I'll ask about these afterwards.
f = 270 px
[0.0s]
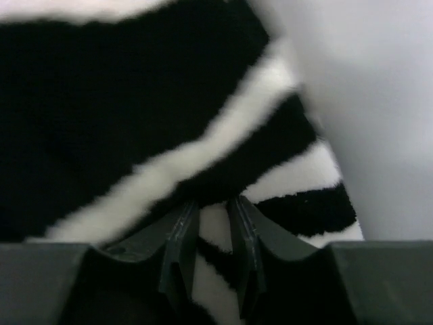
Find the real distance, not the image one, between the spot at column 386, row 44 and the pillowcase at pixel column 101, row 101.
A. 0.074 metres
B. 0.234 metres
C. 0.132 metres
C. 0.132 metres
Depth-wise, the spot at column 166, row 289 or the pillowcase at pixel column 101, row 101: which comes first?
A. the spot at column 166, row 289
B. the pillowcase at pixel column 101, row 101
A. the spot at column 166, row 289
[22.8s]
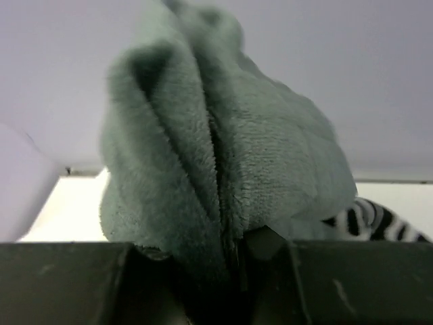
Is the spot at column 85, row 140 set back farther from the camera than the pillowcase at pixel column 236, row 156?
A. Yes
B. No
A. Yes
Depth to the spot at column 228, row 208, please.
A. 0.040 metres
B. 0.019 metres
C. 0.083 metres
C. 0.083 metres
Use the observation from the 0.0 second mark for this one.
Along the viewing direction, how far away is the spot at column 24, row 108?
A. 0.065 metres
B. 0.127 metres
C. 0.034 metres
B. 0.127 metres
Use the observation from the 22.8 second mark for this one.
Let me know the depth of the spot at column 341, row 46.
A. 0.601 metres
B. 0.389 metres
B. 0.389 metres
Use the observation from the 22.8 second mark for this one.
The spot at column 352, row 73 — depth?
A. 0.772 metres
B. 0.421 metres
B. 0.421 metres
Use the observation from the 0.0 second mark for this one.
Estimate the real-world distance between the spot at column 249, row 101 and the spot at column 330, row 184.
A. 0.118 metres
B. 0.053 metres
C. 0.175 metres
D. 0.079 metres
B. 0.053 metres
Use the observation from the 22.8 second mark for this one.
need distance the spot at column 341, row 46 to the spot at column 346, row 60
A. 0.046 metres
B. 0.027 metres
B. 0.027 metres
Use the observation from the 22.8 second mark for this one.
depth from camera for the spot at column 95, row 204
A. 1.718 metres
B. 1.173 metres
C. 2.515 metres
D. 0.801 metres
D. 0.801 metres
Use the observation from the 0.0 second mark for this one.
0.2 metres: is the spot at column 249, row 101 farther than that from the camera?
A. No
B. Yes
A. No
